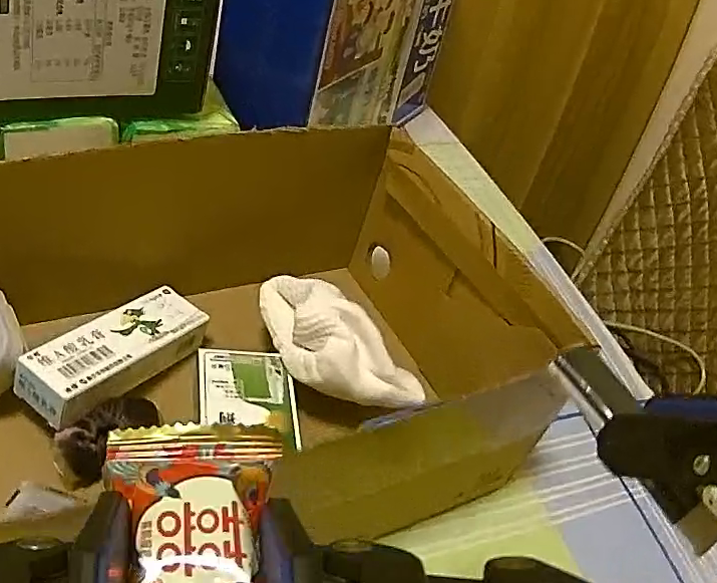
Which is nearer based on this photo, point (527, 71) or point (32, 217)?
point (32, 217)

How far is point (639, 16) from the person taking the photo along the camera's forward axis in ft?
3.123

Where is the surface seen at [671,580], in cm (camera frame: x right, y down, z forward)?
(21.8, 18.5, 44.4)

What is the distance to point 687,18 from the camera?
3.248 feet

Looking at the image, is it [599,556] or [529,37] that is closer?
[599,556]

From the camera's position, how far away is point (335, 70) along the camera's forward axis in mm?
566

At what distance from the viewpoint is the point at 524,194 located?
109.0cm

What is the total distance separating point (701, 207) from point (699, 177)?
4.0 cm

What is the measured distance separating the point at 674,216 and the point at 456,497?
727 mm

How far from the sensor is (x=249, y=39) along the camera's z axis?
0.549 meters

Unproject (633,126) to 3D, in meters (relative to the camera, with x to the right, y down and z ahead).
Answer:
(0.438, -0.255, 1.100)

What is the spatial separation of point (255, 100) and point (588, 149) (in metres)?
0.676

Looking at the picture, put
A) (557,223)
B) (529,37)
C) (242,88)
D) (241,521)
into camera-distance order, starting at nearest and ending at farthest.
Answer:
(241,521) < (242,88) < (529,37) < (557,223)

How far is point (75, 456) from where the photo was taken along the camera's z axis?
36.5 centimetres

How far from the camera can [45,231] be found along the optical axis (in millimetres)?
403

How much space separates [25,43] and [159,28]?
0.285 feet

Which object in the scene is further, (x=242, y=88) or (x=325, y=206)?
(x=242, y=88)

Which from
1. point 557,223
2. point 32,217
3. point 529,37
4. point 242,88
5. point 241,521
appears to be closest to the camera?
point 241,521

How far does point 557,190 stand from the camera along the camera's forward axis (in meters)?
1.123

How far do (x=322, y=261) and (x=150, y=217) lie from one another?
0.503 ft

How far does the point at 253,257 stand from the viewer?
0.515 m

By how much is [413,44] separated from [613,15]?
0.400 metres

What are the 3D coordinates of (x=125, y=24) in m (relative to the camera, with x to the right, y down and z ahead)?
(-0.141, -0.171, 0.436)
